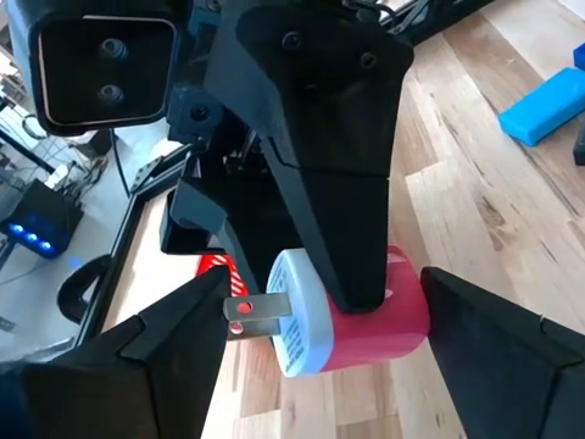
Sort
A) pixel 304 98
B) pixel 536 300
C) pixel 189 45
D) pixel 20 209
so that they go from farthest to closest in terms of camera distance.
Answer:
1. pixel 20 209
2. pixel 536 300
3. pixel 189 45
4. pixel 304 98

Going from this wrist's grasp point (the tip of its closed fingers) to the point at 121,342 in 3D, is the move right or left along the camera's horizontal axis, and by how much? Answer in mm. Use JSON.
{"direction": "left", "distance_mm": 38}

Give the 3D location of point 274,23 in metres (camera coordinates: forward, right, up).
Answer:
(0.103, -0.005, 0.051)

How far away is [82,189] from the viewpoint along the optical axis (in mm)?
3555

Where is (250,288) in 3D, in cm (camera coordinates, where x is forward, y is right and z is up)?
(12.8, -1.4, -2.2)

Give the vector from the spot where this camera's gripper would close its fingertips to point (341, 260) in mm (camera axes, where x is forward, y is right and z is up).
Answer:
(-18, 2, 10)

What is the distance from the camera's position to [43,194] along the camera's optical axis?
303.1 centimetres

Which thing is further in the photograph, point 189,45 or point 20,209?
point 20,209

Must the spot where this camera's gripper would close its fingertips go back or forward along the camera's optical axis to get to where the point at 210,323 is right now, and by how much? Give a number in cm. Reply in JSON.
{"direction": "back", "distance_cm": 2.2}

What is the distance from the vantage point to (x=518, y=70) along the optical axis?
354 mm

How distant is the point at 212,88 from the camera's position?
115 millimetres

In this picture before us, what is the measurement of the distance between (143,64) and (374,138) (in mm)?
86

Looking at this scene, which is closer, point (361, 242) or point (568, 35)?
point (361, 242)

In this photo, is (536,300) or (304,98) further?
(536,300)

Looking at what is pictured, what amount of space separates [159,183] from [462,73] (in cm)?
45.8

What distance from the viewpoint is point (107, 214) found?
2.95 metres

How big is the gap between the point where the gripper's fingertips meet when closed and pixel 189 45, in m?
0.10

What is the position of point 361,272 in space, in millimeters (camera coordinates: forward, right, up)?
(91, 16, -12)

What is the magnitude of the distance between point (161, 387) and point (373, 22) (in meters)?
0.11

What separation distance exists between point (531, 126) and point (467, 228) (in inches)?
3.53

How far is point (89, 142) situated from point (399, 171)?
3.89 metres

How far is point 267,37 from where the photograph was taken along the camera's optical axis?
0.10 m

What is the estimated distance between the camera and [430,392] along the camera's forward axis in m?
0.24

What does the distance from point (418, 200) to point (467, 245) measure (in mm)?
64

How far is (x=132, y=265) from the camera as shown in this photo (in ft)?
1.80

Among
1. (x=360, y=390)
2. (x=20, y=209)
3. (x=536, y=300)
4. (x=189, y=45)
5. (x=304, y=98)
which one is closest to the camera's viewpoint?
(x=304, y=98)

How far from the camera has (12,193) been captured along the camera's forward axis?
3.05m
